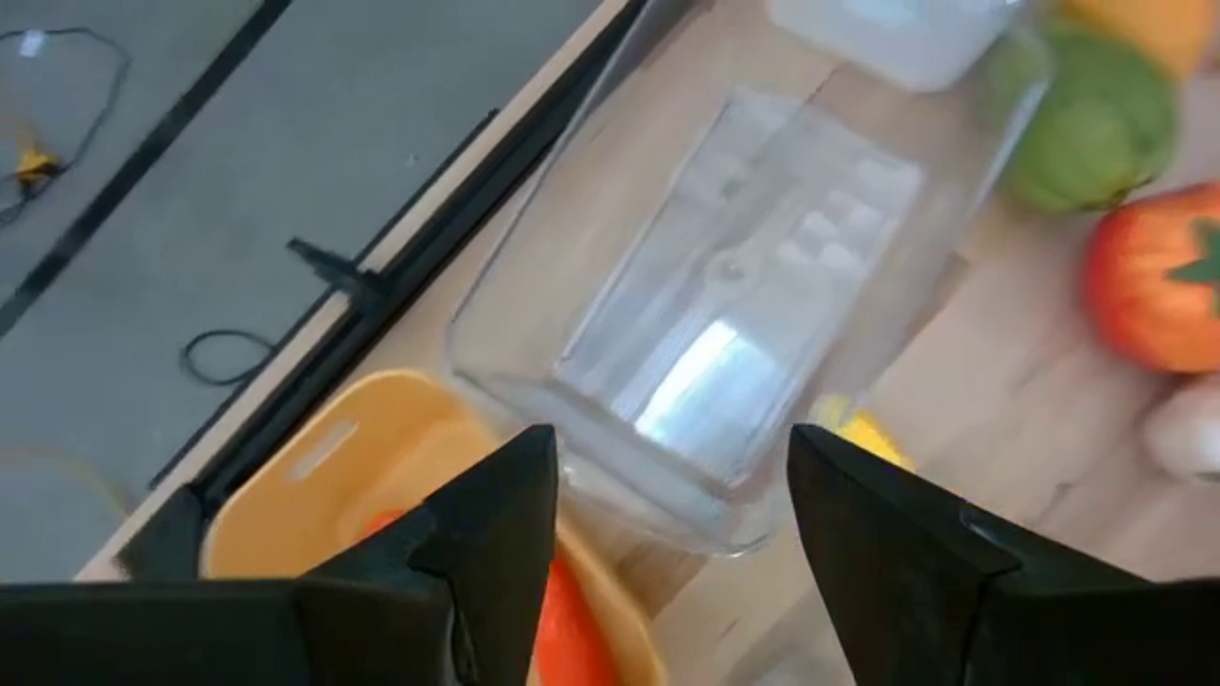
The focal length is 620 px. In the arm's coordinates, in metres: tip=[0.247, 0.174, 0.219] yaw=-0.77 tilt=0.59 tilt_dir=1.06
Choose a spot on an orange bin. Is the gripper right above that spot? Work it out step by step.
Orange bin: pixel (395, 437)
Going straight down, the gripper lands at: (710, 480)
Error right in the image ≈ -0.169 m
Error up in the image ≈ 0.024 m
Image right, in the arm's axes = (cos(yaw), sin(yaw)) = (cos(-0.77), sin(-0.77)) = (0.718, -0.696)
Image up, in the arm's axes = (-sin(yaw), cos(yaw)) = (0.696, 0.718)
Move = error right × image right + error up × image up = -0.169 × (0.718, -0.696) + 0.024 × (0.696, 0.718) = (-0.105, 0.135) m
Target = tip + move = (0.247, 0.174) + (-0.105, 0.135) = (0.142, 0.309) m
Distance to move = √((-0.105)² + 0.135²) = 0.171 m
Lined up (within 0.02 m)? 0.171 ≥ 0.02, so no
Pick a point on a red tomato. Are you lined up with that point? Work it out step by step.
Red tomato: pixel (1154, 248)
Going straight down, the gripper lands at: (710, 480)
Error right in the image ≈ 0.192 m
Error up in the image ≈ 0.093 m
Image right, in the arm's axes = (cos(yaw), sin(yaw)) = (cos(-0.77), sin(-0.77)) = (0.718, -0.696)
Image up, in the arm's axes = (-sin(yaw), cos(yaw)) = (0.696, 0.718)
Move = error right × image right + error up × image up = 0.192 × (0.718, -0.696) + 0.093 × (0.696, 0.718) = (0.203, -0.067) m
Target = tip + move = (0.247, 0.174) + (0.203, -0.067) = (0.450, 0.107) m
Distance to move = √(0.203² + (-0.067)²) = 0.214 m
Lined up (within 0.02 m)? 0.214 ≥ 0.02, so no
